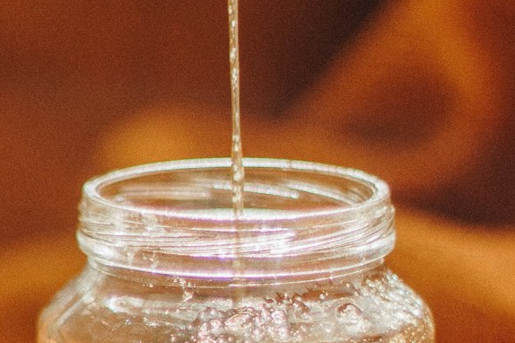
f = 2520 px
1. How long is the glass jar rim at pixel (247,238) please? Give it in cm.
5.9 centimetres.
2. What depth would a depth sensor at the camera report for the glass jar rim at pixel (247,238)? Give it in cm.
46.8 centimetres.
